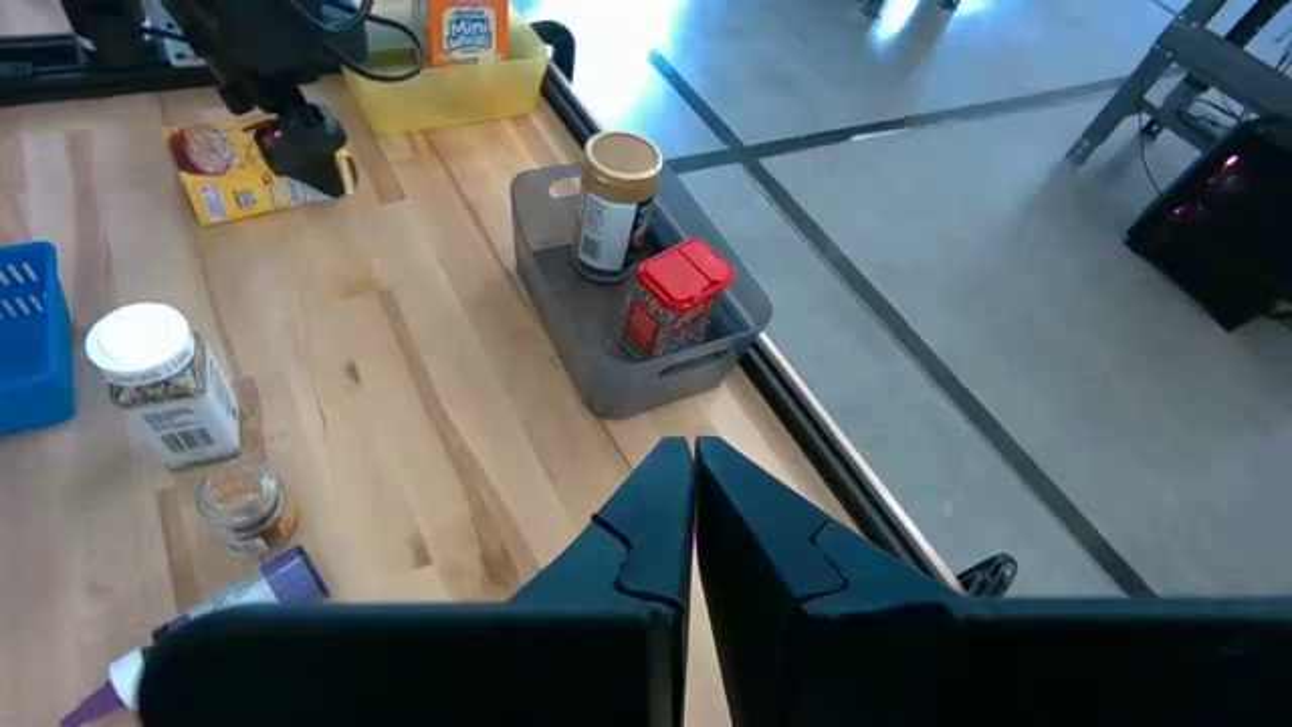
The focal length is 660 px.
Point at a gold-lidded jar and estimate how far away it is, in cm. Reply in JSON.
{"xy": [620, 154], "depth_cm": 48.6}
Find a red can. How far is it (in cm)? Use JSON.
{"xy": [683, 279], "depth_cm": 46.3}
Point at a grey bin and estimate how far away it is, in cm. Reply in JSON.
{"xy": [626, 384], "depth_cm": 44.5}
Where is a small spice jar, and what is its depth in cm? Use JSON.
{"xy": [245, 505], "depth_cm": 34.4}
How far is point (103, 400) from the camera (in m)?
0.417
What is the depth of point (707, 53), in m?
2.614
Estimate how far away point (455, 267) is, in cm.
54.2
